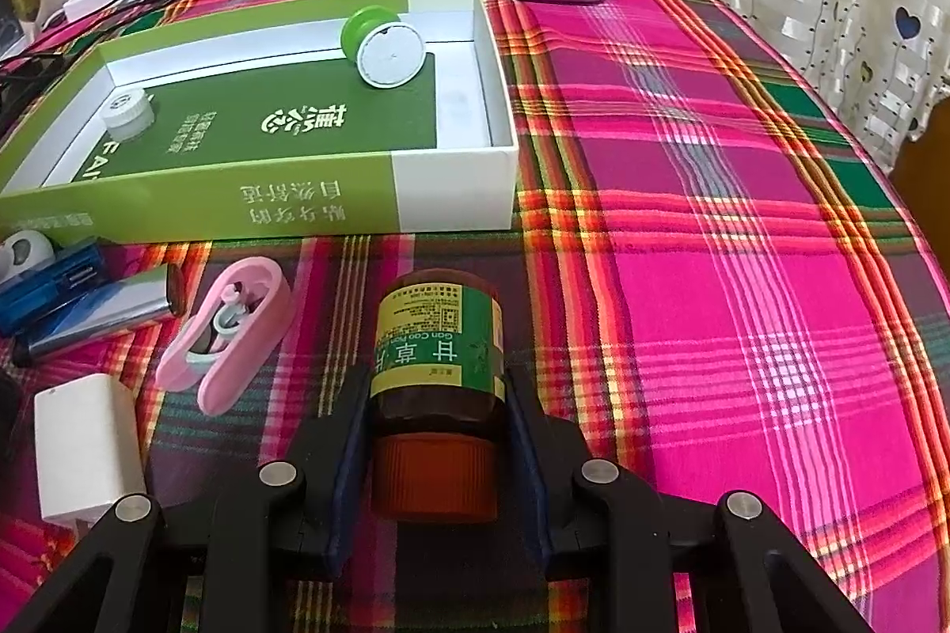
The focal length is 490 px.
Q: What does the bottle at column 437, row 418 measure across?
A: I'd put it at 2.9 cm.
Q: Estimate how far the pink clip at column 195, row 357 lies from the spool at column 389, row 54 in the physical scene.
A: Somewhere around 15.6 cm.
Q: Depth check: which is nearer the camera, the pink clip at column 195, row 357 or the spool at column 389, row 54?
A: The pink clip, it seems.
